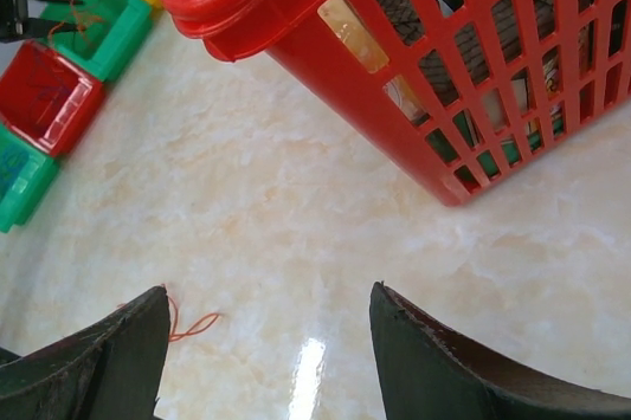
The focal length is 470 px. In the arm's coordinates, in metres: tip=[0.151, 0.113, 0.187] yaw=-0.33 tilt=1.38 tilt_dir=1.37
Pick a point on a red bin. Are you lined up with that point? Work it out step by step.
Red bin: pixel (493, 79)
Going straight down, the gripper lands at: (434, 377)
Offset right in the image ≈ 0.077 m
Offset up in the image ≈ 0.102 m
Image right, in the arm's axes = (cos(yaw), sin(yaw)) = (cos(-0.33), sin(-0.33)) = (0.946, -0.324)
Image up, in the arm's axes = (-sin(yaw), cos(yaw)) = (0.324, 0.946)
Move = offset right * image right + offset up * image up = 0.077 * (0.946, -0.324) + 0.102 * (0.324, 0.946) = (0.106, 0.072) m
Target = tip + move = (0.151, 0.113) + (0.106, 0.072) = (0.257, 0.185) m
Length of the move = sqrt(0.106^2 + 0.072^2) = 0.128 m
Lined up (within 0.02 m)? 0.128 >= 0.02, so no
